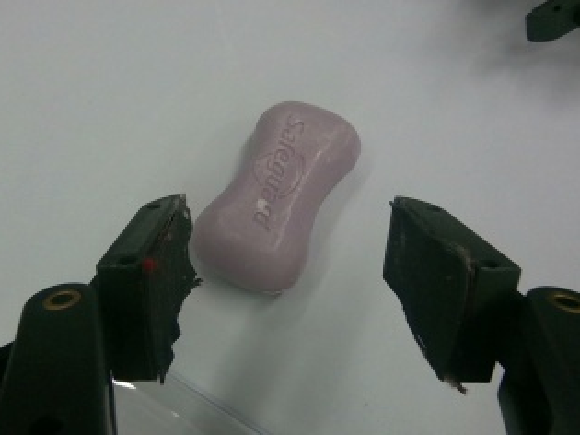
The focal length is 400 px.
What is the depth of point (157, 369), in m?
0.078
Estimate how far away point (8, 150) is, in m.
0.227
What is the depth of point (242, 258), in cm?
16.2
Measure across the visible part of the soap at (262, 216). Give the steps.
True size ≈ 9.0 cm
Edge pixels: (230, 282), (317, 107)
Size in pixels = √((317 − 230)² + (282 − 107)²) = 195 px
